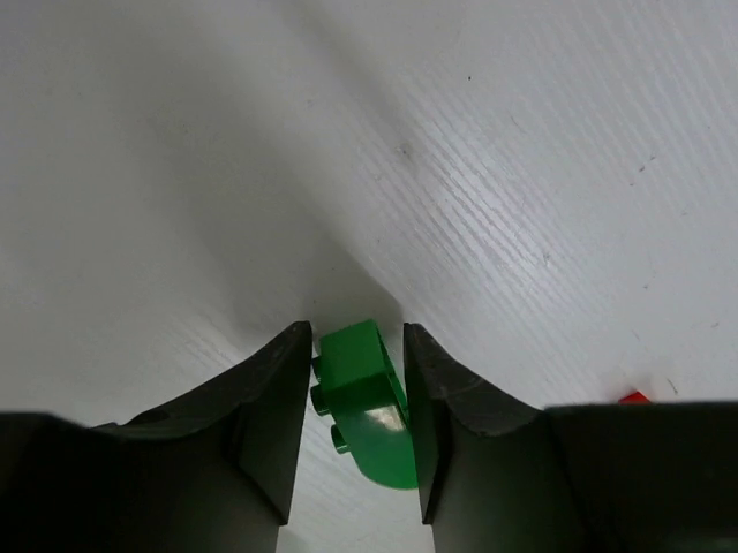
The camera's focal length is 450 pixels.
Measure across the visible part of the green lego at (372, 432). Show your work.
Actual size ≈ 5.5 cm
Edge pixels: (332, 333), (395, 488)
Apparent size = √((395 - 332)² + (488 - 333)²) = 167 px
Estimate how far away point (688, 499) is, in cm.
3.0
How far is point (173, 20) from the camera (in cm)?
11.4
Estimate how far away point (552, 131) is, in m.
0.14
